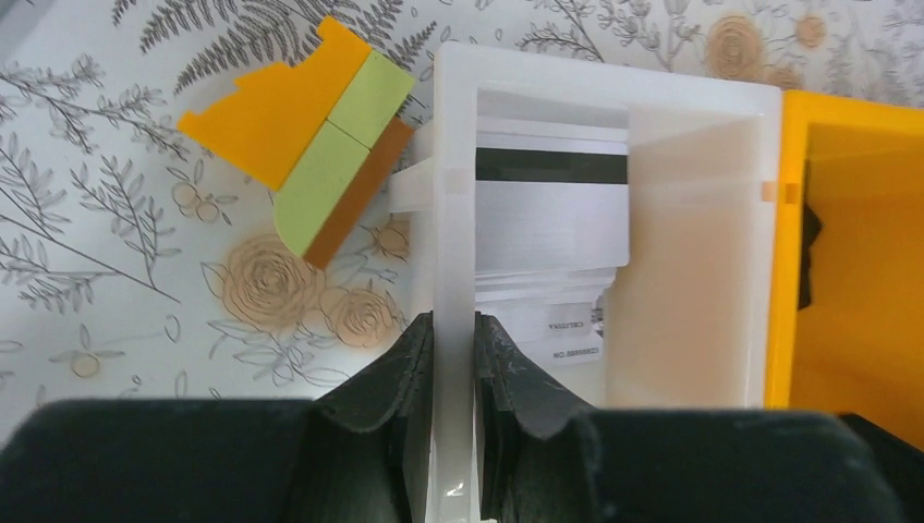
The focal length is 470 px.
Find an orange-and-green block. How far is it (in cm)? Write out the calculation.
Position in the image: (306, 130)
Edges: (263, 182), (392, 63)
Size in pixels = √((392 − 263)² + (182 − 63)²) = 176 px
Real size ≈ 6.4 cm
Distance from the camera = focal length × real size ÷ size in pixels = 470 × 6.4 ÷ 176 = 17.1 cm
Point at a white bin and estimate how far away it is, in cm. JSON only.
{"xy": [688, 296], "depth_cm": 18.5}
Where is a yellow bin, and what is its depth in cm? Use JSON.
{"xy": [845, 345], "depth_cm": 24.4}
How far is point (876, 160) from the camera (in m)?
0.213
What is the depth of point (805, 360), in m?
0.258
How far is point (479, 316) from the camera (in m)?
0.136
